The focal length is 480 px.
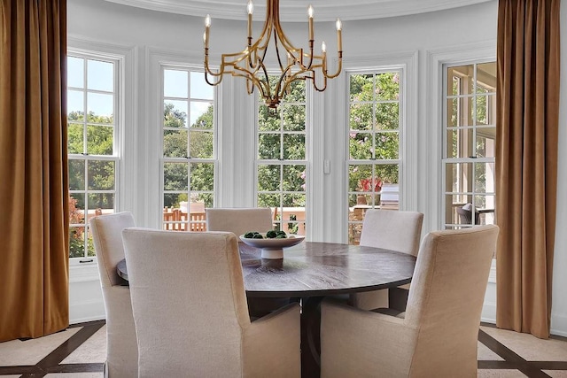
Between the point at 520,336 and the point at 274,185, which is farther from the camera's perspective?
the point at 274,185

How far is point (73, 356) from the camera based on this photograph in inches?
121

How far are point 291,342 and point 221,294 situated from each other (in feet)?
1.57

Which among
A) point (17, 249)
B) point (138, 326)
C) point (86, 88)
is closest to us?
point (138, 326)

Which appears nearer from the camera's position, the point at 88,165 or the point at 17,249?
the point at 17,249

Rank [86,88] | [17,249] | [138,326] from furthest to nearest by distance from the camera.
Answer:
[86,88]
[17,249]
[138,326]

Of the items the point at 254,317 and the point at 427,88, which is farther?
the point at 427,88

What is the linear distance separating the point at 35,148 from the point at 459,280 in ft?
9.58

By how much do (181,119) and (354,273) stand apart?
2.61 m

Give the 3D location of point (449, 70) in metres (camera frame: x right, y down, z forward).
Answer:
(1.45, -1.04, 4.24)

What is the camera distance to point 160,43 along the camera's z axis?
13.8 feet

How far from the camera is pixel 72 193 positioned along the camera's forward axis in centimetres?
391

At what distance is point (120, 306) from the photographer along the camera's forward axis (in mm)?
2350

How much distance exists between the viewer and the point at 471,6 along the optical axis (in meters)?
4.00

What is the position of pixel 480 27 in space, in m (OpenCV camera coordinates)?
(1.63, -1.33, 4.00)

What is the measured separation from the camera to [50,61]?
11.6 feet

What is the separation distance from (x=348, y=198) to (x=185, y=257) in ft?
9.29

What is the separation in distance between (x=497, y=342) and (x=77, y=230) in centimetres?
332

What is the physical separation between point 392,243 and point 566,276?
1.45m

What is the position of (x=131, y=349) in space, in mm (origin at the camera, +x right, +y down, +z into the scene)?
(-732, 773, 2334)

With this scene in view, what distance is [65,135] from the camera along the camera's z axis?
142 inches

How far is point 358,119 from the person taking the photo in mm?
4441

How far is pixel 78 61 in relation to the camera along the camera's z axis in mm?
3941
